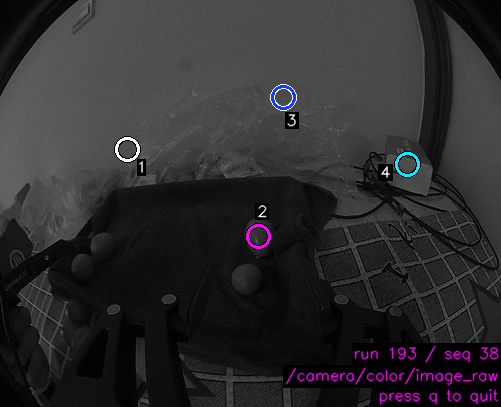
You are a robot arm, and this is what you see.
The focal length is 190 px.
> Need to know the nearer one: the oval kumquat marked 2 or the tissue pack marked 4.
The oval kumquat, by the look of it.
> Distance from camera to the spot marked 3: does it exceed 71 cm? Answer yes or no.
no
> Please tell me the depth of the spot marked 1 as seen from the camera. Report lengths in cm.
Estimated at 32.3 cm.
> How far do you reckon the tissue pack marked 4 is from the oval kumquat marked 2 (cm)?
Close to 26.5 cm.
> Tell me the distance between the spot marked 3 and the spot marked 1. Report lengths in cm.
About 33.1 cm, straight-line.
